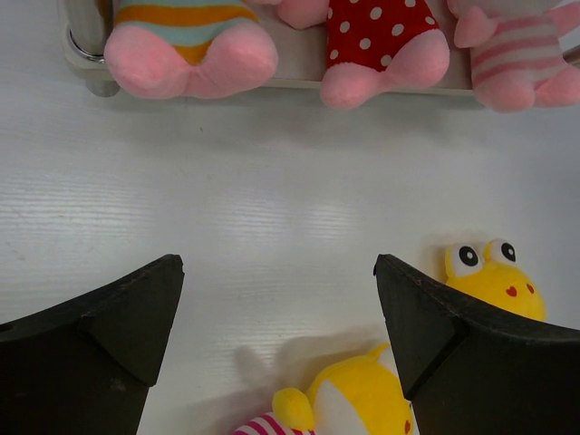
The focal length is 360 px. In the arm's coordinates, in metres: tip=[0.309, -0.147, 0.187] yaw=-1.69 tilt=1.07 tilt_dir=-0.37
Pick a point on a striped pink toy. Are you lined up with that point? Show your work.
Striped pink toy: pixel (520, 72)
Where the gripper would land if it went straight down: (203, 264)
Gap right in the image ≈ 0.257 m
Gap up in the image ≈ 0.171 m
Image right, in the arm's axes = (cos(yaw), sin(yaw)) = (cos(-1.69), sin(-1.69)) = (-0.119, -0.993)
Image up, in the arm's axes = (-sin(yaw), cos(yaw)) = (0.993, -0.119)
Move = gap right × image right + gap up × image up = 0.257 × (-0.119, -0.993) + 0.171 × (0.993, -0.119) = (0.139, -0.276) m
Goal = tip + move = (0.309, -0.147) + (0.139, -0.276) = (0.448, -0.423) m
Length of the move = √(0.139² + (-0.276)²) = 0.309 m
Lined up (within 0.02 m)? 0.309 ≥ 0.02, so no
